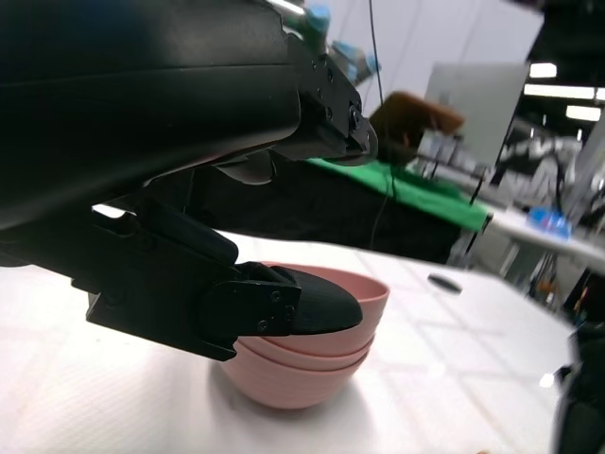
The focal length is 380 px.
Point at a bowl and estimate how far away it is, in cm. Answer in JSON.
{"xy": [276, 385], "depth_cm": 22.8}
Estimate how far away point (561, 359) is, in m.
0.50
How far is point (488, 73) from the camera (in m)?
1.41
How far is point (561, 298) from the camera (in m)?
2.25
